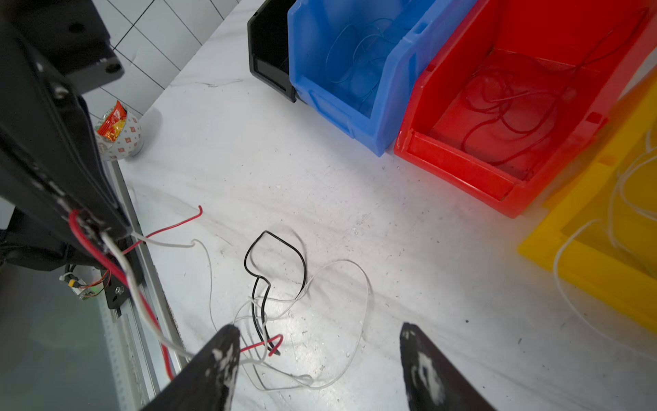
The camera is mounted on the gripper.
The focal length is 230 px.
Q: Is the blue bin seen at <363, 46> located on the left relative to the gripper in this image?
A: No.
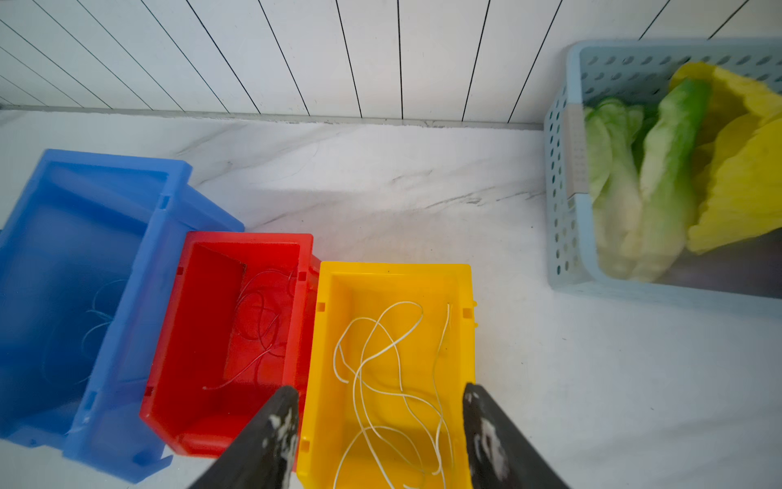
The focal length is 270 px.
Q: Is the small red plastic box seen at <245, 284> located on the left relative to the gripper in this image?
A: Yes.
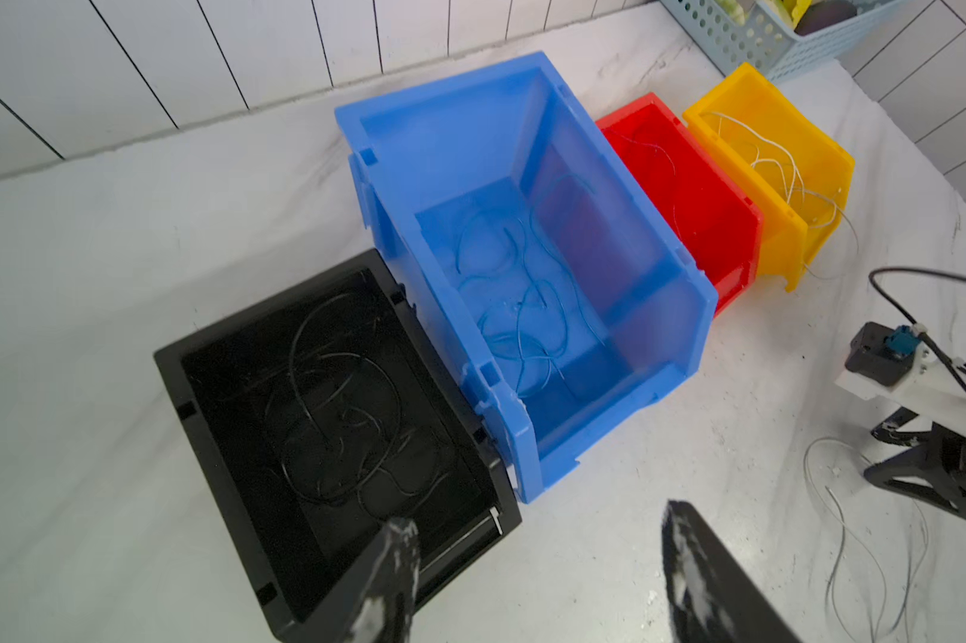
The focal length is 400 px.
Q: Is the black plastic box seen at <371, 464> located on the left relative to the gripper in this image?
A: Yes.
